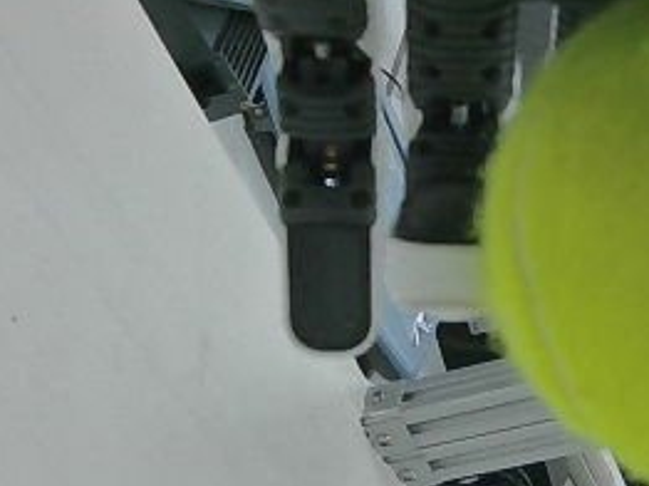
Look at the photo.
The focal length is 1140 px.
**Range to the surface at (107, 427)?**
18 inches

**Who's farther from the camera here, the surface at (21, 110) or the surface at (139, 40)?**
the surface at (139, 40)

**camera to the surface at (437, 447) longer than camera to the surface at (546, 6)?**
yes

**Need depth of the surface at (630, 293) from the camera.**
4 inches

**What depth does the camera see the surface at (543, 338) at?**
4 inches

